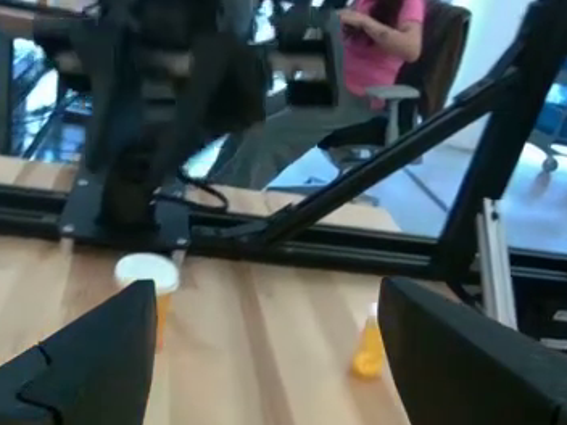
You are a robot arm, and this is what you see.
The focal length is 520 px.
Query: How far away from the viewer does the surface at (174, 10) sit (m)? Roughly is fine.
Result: Around 0.28 m.
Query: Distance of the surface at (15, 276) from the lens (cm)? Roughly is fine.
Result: The camera is 42 cm from the surface at (15, 276).
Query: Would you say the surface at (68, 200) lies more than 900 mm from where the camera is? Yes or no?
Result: no
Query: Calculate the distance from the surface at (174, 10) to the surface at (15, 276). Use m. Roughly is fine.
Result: Somewhere around 0.28 m.
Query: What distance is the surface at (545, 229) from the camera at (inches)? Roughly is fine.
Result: It's about 129 in away.
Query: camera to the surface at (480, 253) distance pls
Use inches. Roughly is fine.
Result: That's 23 in.
